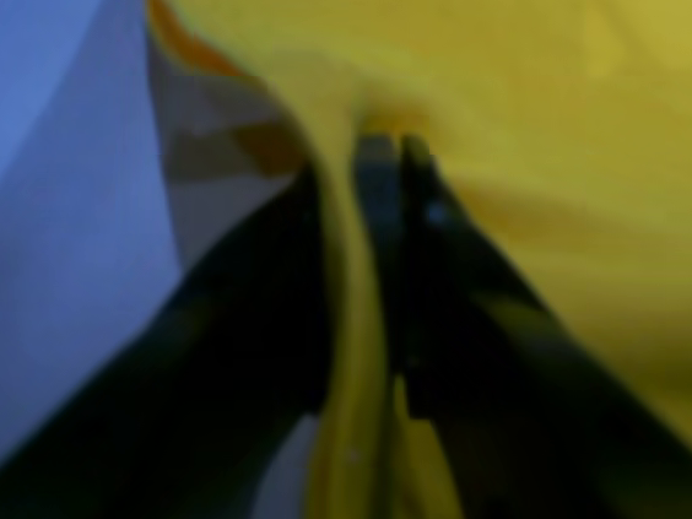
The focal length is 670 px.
[request] Work out how far the spot at (33,230) is from the camera's viewpoint. Use inches.
[reply] 7.1
[request] Tell me the distance from the viewpoint to the spot at (187,87). Use inches.
[reply] 7.8
[request] Can you tell how far the spot at (15,112) is from the camera? Use inches.
[reply] 7.3
[request] Is the spot at (216,151) in excess of 10 inches from the lens?
[reply] no
[request] Work out how far the spot at (32,292) is from the camera's viewpoint. Use inches.
[reply] 7.0
[request] If I'm looking through this camera, how far away is the spot at (55,168)? Use inches.
[reply] 7.3
